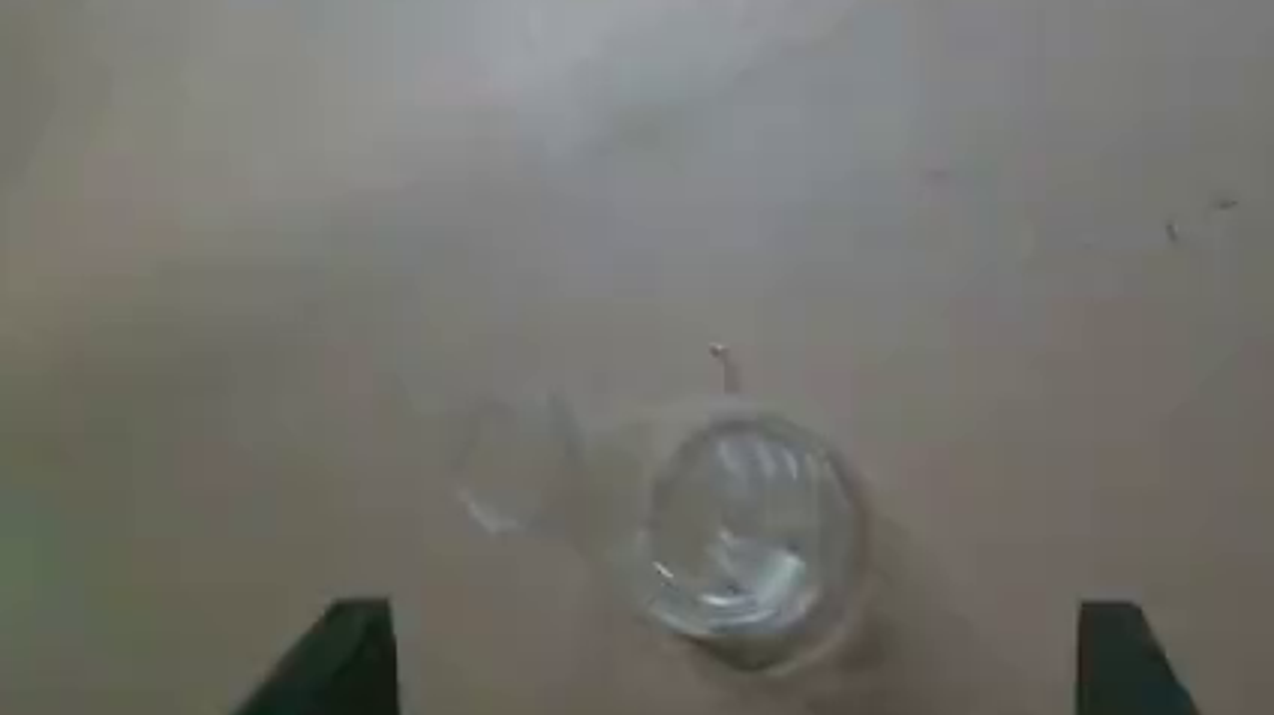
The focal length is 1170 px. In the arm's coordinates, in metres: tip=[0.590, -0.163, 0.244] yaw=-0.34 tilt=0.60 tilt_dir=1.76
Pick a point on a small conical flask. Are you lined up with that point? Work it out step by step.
Small conical flask: pixel (752, 539)
Spot straight below the gripper: (1038, 655)
Offset right in the image ≈ -0.093 m
Offset up in the image ≈ 0.039 m
Image right, in the arm's axes = (cos(yaw), sin(yaw)) = (cos(-0.34), sin(-0.34)) = (0.943, -0.333)
Image up, in the arm's axes = (-sin(yaw), cos(yaw)) = (0.333, 0.943)
Move = offset right × image right + offset up × image up = -0.093 × (0.943, -0.333) + 0.039 × (0.333, 0.943) = (-0.075, 0.068) m
New position = tip + move = (0.590, -0.163) + (-0.075, 0.068) = (0.515, -0.095) m
Distance to move = √((-0.075)² + 0.068²) = 0.101 m
Lined up (within 0.02 m)? 0.101 ≥ 0.02, so no
